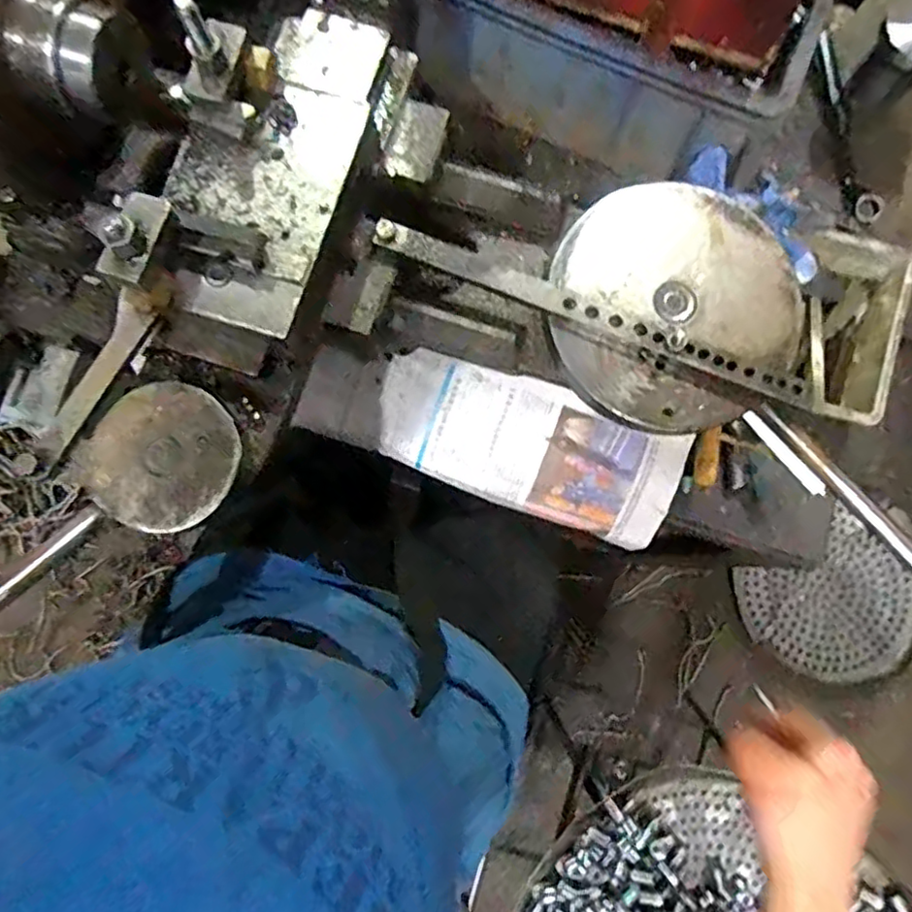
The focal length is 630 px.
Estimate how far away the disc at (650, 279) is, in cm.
47.5
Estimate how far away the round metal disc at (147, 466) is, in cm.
42.5
